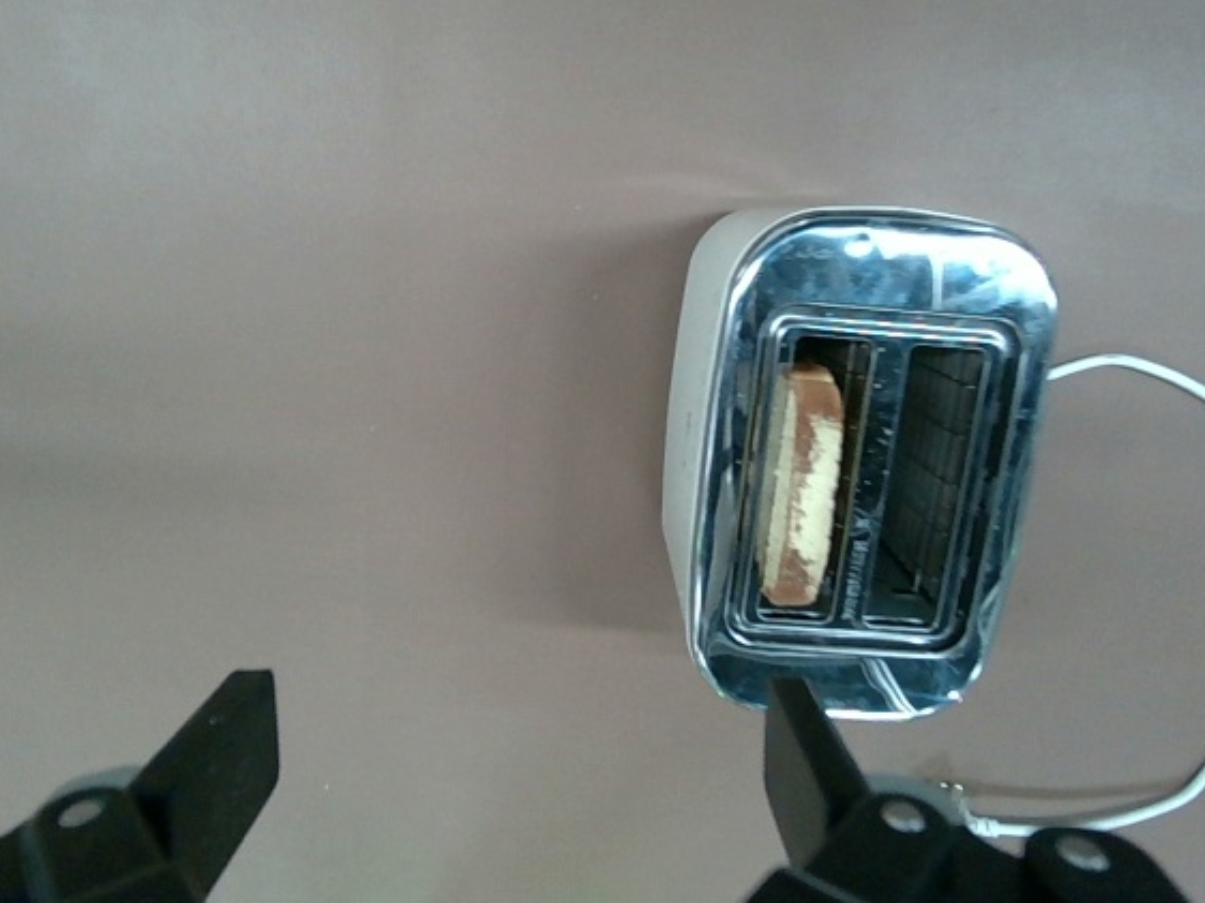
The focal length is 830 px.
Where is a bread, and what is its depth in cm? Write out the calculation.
Location: (800, 475)
Endpoints: (787, 606), (811, 365)
Size in pixels = sqrt((811 - 787)^2 + (606 - 365)^2) = 242 px
Actual size: about 10.6 cm
Distance = focal length * actual size / size in pixels = 830 * 10.6 / 242 = 36.4 cm
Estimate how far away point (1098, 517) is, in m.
0.58
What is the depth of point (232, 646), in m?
0.60
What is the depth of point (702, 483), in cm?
39.2
